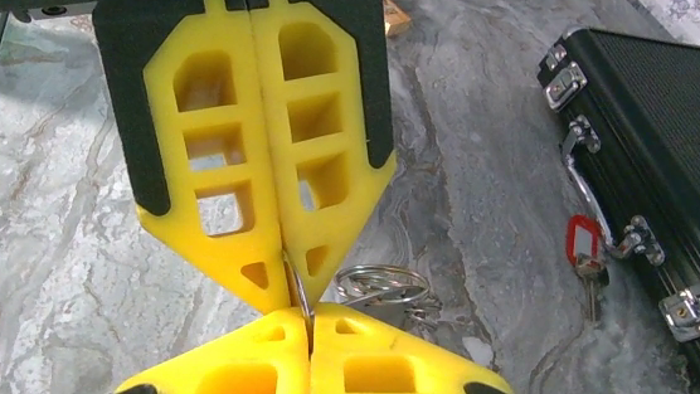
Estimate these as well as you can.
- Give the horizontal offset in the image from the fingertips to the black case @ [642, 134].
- Right by 24.4 centimetres.
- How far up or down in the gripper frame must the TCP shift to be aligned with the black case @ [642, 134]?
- Down by 7.1 centimetres.
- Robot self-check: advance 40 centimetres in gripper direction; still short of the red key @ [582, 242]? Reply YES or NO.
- NO.
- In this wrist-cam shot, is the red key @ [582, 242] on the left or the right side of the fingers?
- Right.
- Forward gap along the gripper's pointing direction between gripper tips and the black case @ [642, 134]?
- 25.2 centimetres.
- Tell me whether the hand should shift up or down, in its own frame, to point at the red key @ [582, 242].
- Down.
